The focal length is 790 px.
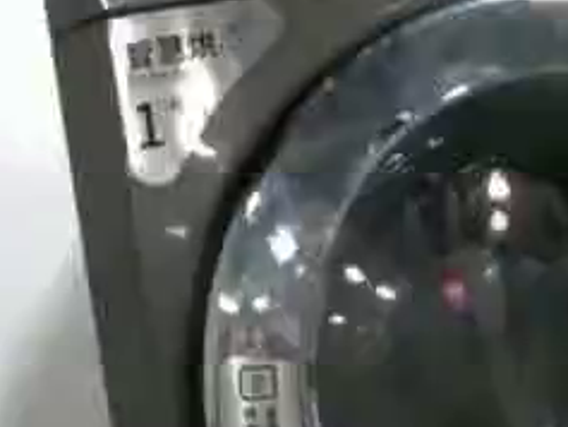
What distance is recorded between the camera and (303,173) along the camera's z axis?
56.1 cm

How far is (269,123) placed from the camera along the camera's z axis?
570 millimetres

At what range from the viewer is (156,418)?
55.6 centimetres

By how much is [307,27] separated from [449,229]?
18.0 cm

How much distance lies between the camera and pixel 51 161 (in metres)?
1.37

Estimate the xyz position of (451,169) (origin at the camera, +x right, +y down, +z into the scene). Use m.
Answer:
(0.127, -0.033, 0.589)

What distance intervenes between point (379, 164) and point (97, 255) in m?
0.21

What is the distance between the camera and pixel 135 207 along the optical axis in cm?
56.8

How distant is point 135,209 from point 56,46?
141 mm

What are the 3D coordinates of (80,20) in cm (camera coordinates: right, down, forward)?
(-14.3, -13.7, 59.5)

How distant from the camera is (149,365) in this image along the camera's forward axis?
560 millimetres

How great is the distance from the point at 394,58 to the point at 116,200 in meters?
0.22

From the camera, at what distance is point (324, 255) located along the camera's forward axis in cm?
55.6

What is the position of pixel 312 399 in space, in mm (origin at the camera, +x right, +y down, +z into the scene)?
(21, 127, 536)

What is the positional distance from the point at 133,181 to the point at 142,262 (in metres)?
0.06

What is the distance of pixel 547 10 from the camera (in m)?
0.57

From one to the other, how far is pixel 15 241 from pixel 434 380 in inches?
37.11

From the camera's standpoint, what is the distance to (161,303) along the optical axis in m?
0.56
